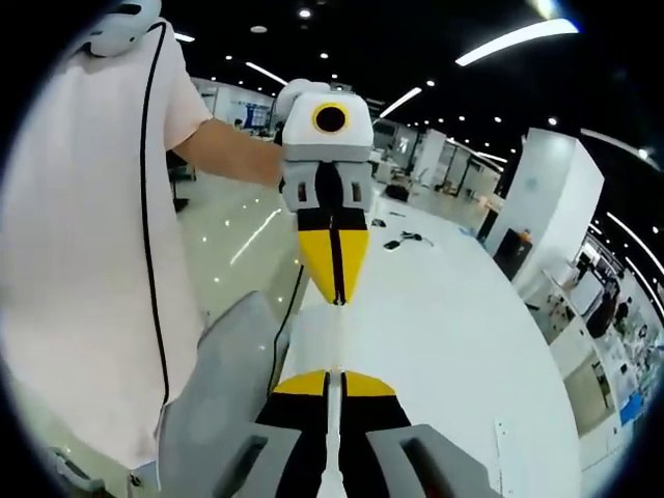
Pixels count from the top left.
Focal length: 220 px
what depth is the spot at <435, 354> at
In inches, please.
21.4 inches.
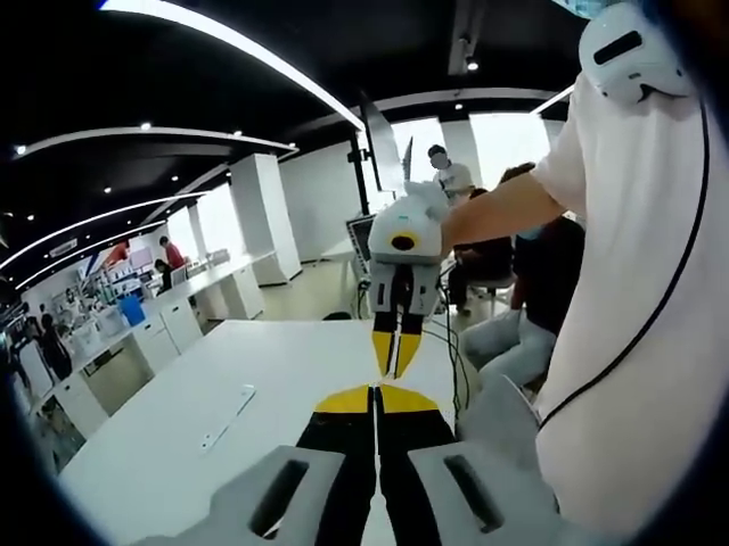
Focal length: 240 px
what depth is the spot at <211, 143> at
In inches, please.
114.5 inches.
